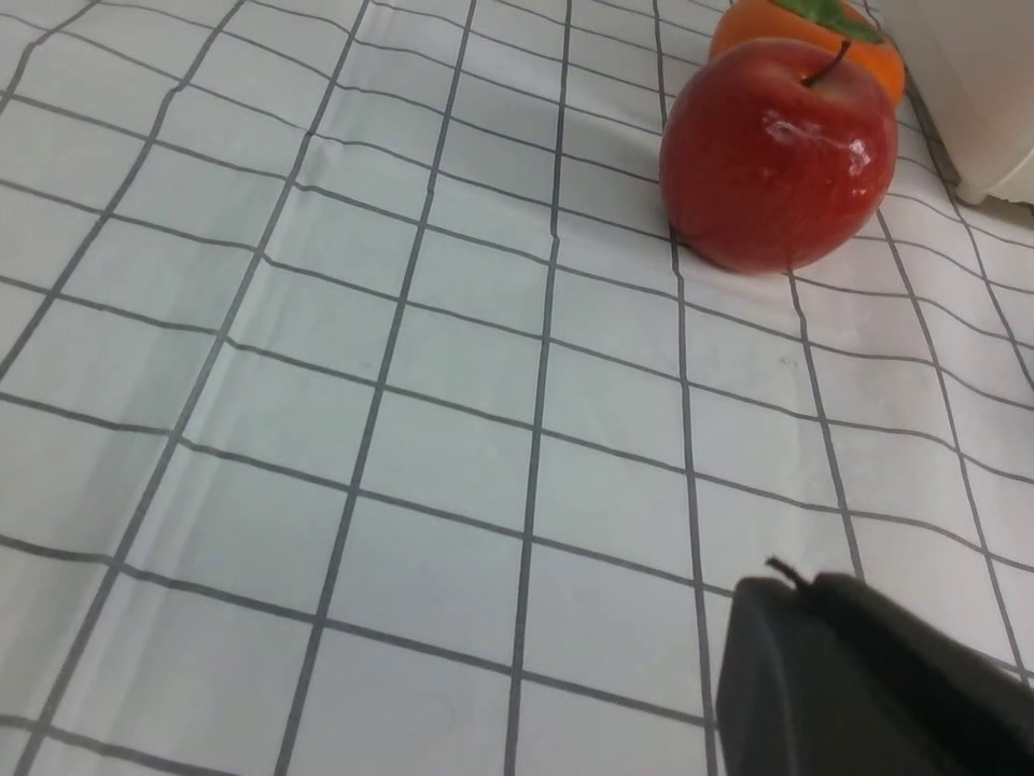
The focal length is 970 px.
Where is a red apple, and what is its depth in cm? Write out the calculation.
Location: (778, 156)
Edge pixels: (744, 272), (810, 45)
Apparent size = sqrt((810 - 744)**2 + (272 - 45)**2) = 236 px
Actual size ~ 7.8 cm
Depth = focal length * actual size / apparent size = 970 * 7.8 / 236 = 32.1 cm
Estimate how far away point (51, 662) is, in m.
0.193
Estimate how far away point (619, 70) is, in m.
0.481
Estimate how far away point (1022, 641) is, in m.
0.276
